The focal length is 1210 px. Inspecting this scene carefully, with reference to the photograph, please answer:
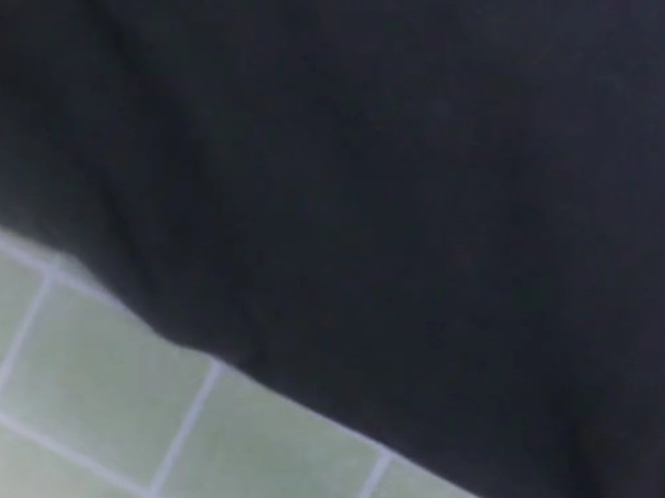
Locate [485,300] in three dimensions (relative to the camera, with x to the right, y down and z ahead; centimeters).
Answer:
(3.8, 1.3, 29.7)

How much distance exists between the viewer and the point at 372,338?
0.299 m

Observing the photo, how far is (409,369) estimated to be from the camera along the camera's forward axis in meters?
0.299

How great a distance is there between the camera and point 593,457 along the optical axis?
0.969ft

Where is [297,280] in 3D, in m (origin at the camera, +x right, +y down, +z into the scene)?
(-0.009, 0.008, 0.300)

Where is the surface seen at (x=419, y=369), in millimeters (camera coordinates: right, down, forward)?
(22, 30, 298)

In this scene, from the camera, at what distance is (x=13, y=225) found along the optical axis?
30.5 cm

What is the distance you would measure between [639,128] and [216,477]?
0.445 ft

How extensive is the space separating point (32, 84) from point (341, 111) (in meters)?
0.076

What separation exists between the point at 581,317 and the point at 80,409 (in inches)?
5.04

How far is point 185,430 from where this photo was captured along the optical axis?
30.5cm

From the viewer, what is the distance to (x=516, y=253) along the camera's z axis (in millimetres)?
296

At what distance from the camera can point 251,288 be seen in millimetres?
301

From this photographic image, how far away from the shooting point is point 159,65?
0.981ft

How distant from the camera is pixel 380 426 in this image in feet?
0.985

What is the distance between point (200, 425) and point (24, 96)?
93 millimetres

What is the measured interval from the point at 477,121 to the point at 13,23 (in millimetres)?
116

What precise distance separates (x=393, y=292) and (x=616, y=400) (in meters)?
0.061
